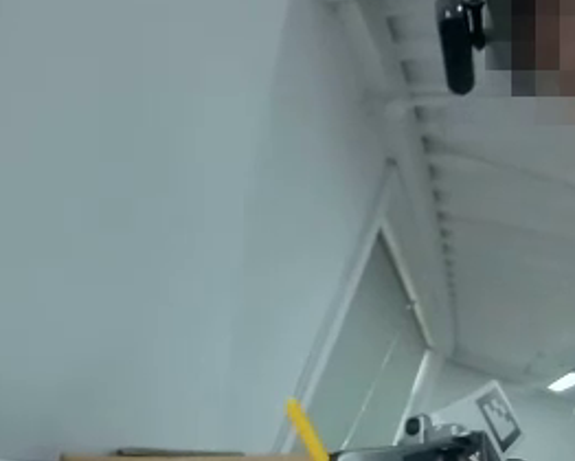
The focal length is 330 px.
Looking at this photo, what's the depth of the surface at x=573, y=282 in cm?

230cm.

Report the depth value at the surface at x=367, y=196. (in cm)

191cm.

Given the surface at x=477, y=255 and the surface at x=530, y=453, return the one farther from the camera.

The surface at x=530, y=453.

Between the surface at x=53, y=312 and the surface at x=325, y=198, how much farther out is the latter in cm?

91cm.

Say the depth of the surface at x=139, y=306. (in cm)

83cm.

